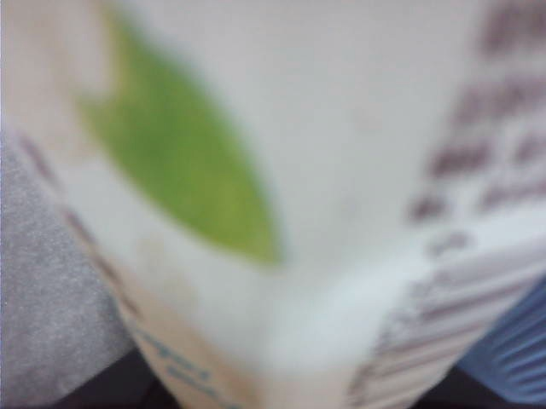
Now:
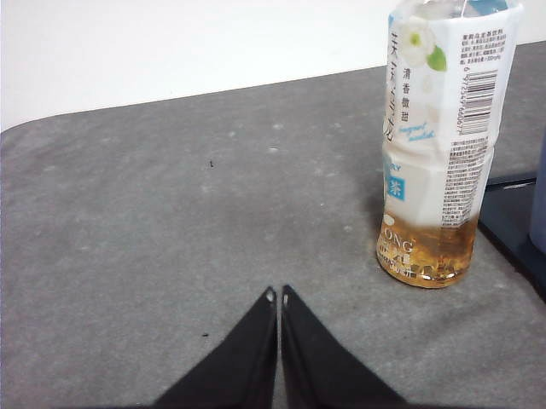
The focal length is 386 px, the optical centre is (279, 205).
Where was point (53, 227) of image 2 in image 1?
out of view
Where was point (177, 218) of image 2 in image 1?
out of view
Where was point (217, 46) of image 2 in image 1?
out of view
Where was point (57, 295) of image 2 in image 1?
out of view
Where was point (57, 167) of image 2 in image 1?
out of view
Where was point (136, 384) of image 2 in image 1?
out of view
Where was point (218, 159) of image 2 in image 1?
out of view
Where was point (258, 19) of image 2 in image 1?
out of view
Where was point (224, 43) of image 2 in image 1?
out of view
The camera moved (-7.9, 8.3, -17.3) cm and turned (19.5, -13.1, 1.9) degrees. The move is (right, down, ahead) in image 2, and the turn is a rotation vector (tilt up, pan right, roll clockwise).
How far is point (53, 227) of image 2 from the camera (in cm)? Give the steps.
In image 1: out of view, so can't triangulate
Depth by eye: about 37.8 cm
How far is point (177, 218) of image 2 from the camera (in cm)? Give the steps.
In image 1: out of view, so can't triangulate
Depth by eye: about 36.9 cm
